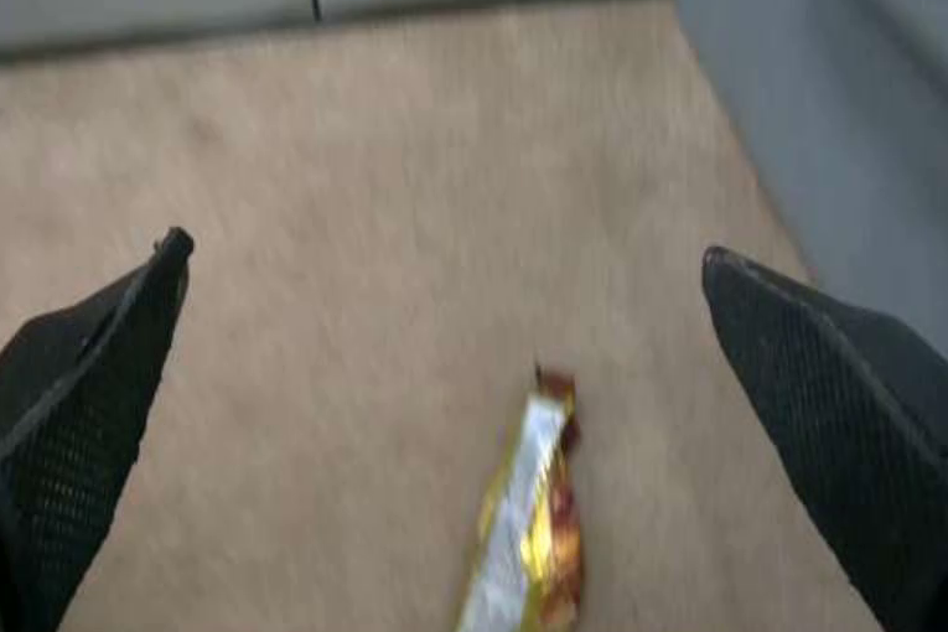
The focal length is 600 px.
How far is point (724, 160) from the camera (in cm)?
52.4
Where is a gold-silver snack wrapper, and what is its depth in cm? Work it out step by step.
Pixel: (531, 524)
Opposite edges: (481, 510), (580, 532)
Span in the image = √((580 - 481)² + (532 - 510)²) = 101 px
Actual span ≈ 5.9 cm
Distance = focal length · actual span / span in the image = 600 · 5.9 / 101 = 35.0 cm
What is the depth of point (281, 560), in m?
0.367
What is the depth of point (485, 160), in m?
0.547
